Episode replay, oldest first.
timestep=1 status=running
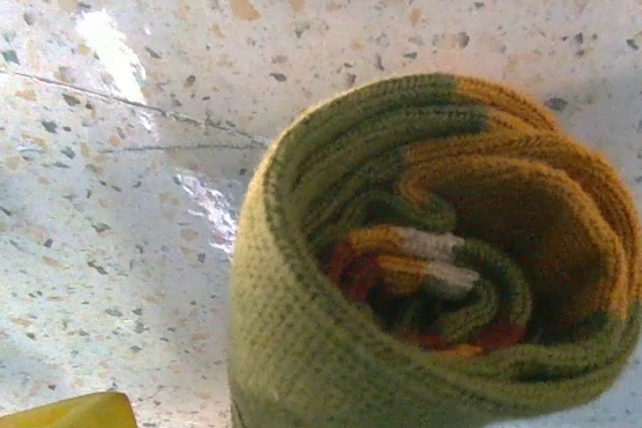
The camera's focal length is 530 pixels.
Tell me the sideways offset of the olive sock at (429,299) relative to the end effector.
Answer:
6 mm right
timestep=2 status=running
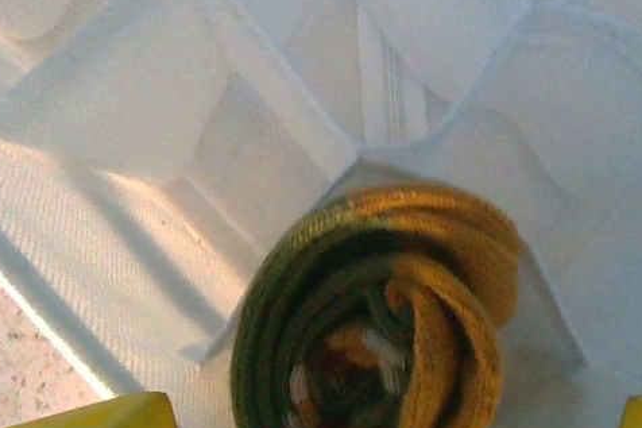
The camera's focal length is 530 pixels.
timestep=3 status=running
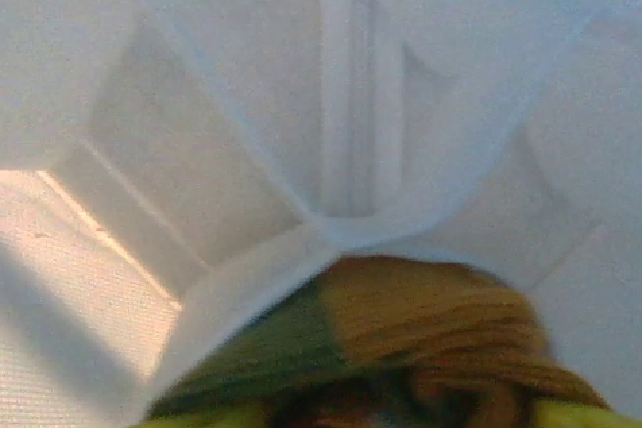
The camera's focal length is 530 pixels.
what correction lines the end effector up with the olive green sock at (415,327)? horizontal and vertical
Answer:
3 mm right and 18 mm up
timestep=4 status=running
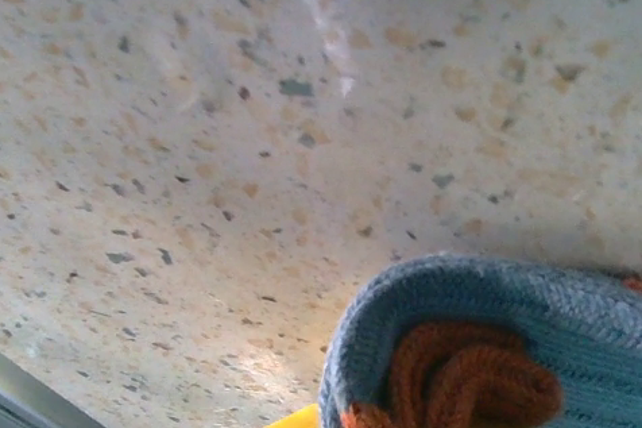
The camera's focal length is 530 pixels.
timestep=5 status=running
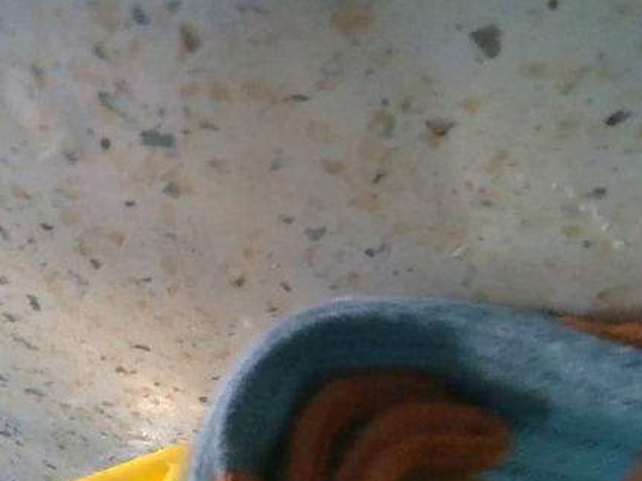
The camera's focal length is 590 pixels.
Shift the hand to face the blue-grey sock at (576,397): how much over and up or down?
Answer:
36 mm right and 25 mm up
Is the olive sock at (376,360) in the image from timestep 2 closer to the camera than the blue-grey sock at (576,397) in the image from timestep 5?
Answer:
no
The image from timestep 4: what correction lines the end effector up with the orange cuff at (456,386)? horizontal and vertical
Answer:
8 mm right and 22 mm up
